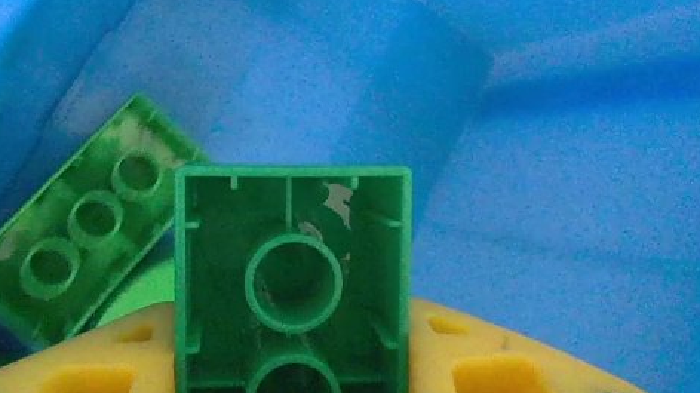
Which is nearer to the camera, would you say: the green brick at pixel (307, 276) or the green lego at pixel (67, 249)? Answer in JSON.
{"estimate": "green brick"}
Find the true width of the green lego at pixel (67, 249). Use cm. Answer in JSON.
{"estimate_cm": 3.1}
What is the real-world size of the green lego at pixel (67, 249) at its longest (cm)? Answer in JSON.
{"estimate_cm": 6.4}
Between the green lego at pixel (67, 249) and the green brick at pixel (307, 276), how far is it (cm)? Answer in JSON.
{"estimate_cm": 8.7}
